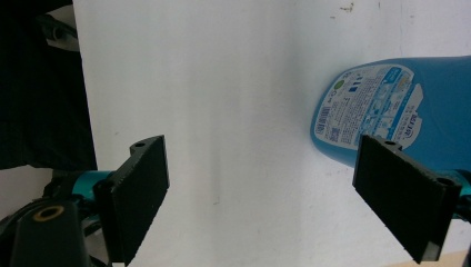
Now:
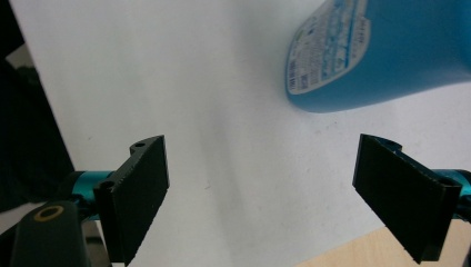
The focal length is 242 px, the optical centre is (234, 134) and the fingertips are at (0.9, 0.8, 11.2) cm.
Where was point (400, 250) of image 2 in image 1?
out of view
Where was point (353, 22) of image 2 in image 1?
[402, 109]
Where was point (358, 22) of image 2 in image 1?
[408, 114]
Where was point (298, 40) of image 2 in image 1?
[336, 89]
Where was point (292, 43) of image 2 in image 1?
[329, 89]
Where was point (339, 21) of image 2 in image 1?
[387, 98]
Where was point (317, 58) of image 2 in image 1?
[354, 120]
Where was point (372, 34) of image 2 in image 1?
[420, 133]
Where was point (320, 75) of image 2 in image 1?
[354, 138]
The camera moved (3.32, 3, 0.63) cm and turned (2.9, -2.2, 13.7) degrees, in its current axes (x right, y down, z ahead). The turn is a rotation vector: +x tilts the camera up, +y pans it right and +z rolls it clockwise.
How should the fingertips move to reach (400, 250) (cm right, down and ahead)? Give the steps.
In image 1: out of view, so can't triangulate
Depth by eye ≈ 25.5 cm
Right of the camera ≈ 17.7 cm
Down from the camera ≈ 12.4 cm
From the fingertips = (right, down, depth) - fingertips = (17.7, 12.4, 25.5) - (0.9, 0.8, 11.2) = (16.8, 11.6, 14.3) cm
Would closing now pinch that exact spot? no
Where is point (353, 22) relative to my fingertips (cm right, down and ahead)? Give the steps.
In image 1: (402, 109)
Lens distortion: small
Without the rotation = (402, 109) rotated by (-2.9, 2.2, -13.7) degrees = (405, 80)
Disparity in y = 80 - 22 = 58 px
Pixels from centre = 80 - 134 = -54 px
Depth = (focal length · move down - pixels from centre · move ahead) / disparity = (242 · 3 - (-54) · 0.63) / 58 = (726 - (-34.02)) / 58 = 760.02 / 58 = 13.1 cm
Right of the camera = (x - centre x) · depth / focal length = (353 - 234) · 13.1 / 242 = 6.4 cm
Down from the camera = (y - centre y) · depth / focal length = (22 - 134) · 13.1 / 242 = -6.1 cm
From the fingertips = (right, down, depth) - fingertips = (6.4, -6.1, 13.1) - (0.9, 0.8, 11.2) = (5.5, -6.9, 1.9) cm
Would closing now pinch that exact spot? no
